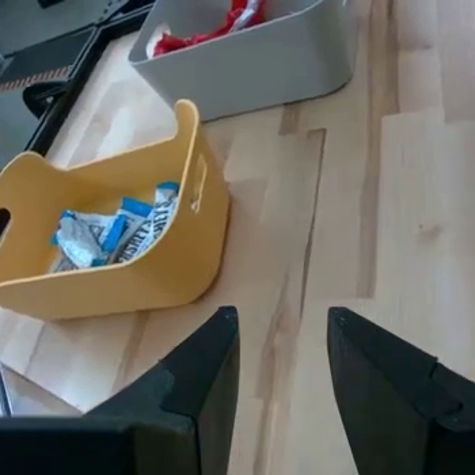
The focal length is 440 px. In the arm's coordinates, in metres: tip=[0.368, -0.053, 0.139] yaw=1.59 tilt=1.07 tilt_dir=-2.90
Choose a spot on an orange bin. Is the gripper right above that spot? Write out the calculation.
Orange bin: pixel (6, 257)
Where the gripper would land: (376, 458)
Offset right in the image: about -0.268 m
Offset up in the image: about 0.170 m
Image right, in the arm's axes = (cos(yaw), sin(yaw)) = (cos(1.59), sin(1.59)) = (-0.019, 1.000)
Image up, in the arm's axes = (-sin(yaw), cos(yaw)) = (-1.000, -0.019)
Move = offset right * image right + offset up * image up = -0.268 * (-0.019, 1.000) + 0.170 * (-1.000, -0.019) = (-0.165, -0.271) m
New position = tip + move = (0.368, -0.053) + (-0.165, -0.271) = (0.203, -0.324) m
Distance to move = sqrt((-0.165)^2 + (-0.271)^2) = 0.317 m
Lined up (within 0.02 m)? 0.317 >= 0.02, so no
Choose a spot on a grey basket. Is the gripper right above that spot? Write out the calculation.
Grey basket: pixel (277, 63)
Where the gripper would land: (376, 458)
Offset right in the image: about -0.017 m
Offset up in the image: about 0.285 m
Image right, in the arm's axes = (cos(yaw), sin(yaw)) = (cos(1.59), sin(1.59)) = (-0.019, 1.000)
Image up, in the arm's axes = (-sin(yaw), cos(yaw)) = (-1.000, -0.019)
Move = offset right * image right + offset up * image up = -0.017 * (-0.019, 1.000) + 0.285 * (-1.000, -0.019) = (-0.285, -0.022) m
New position = tip + move = (0.368, -0.053) + (-0.285, -0.022) = (0.083, -0.075) m
Distance to move = sqrt((-0.285)^2 + (-0.022)^2) = 0.286 m
Lined up (within 0.02 m)? 0.286 >= 0.02, so no
